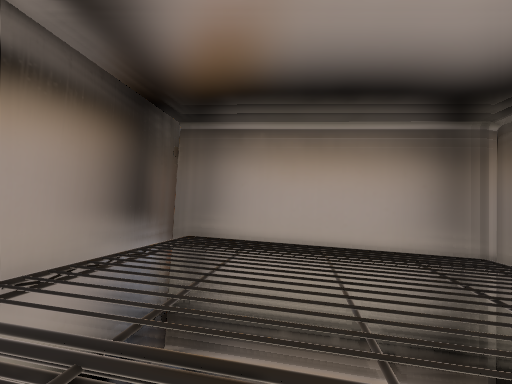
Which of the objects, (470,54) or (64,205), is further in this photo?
(64,205)

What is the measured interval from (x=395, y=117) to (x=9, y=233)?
562 mm

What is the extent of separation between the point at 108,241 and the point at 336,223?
39.4 centimetres

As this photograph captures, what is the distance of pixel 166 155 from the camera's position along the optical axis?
52.7 cm

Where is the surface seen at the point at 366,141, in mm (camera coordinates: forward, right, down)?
(496, 216, -98)

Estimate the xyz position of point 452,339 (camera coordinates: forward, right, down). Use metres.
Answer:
(0.450, 0.347, 0.261)

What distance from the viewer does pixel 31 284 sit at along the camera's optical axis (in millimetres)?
227

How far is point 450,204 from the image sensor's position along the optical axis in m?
0.464

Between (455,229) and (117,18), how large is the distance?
58.8cm

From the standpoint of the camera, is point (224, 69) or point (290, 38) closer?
point (290, 38)

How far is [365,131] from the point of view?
0.498 m

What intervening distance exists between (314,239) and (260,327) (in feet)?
0.680

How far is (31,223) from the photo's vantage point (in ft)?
0.880

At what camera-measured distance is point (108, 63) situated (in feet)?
1.078

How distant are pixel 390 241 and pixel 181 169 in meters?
0.448

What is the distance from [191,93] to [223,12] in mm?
190

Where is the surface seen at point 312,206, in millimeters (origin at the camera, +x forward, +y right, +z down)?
(507, 112, 29)

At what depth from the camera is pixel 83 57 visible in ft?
1.054

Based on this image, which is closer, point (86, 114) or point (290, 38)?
point (290, 38)

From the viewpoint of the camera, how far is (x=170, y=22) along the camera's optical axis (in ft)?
0.809

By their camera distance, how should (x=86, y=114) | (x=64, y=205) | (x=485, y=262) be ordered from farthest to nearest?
1. (x=485, y=262)
2. (x=86, y=114)
3. (x=64, y=205)

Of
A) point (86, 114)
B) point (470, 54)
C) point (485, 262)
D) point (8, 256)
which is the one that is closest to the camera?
point (8, 256)

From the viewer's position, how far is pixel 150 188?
0.476m
